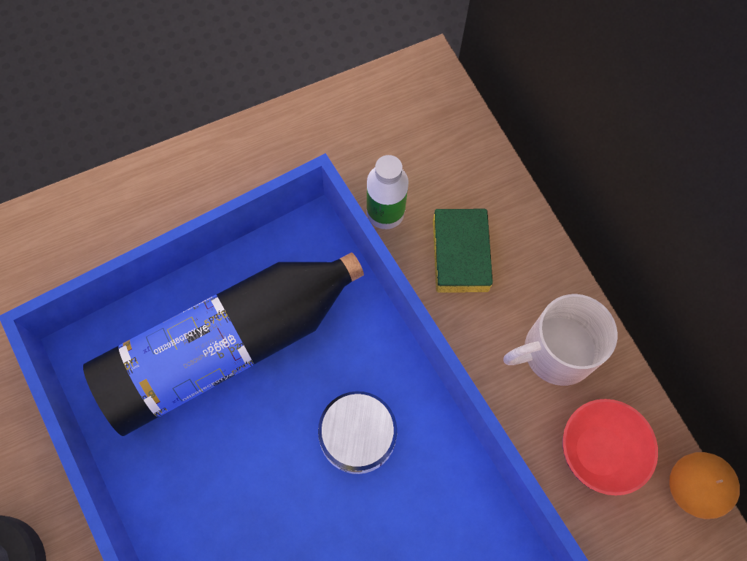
distance from camera to the bottle at [386, 193]: 841 mm.
camera-to-can at [357, 432] distance: 792 mm.
the bottle at [386, 193] to the bowl at [610, 447] straight line: 377 mm.
point [408, 239] z distance from camera: 916 mm.
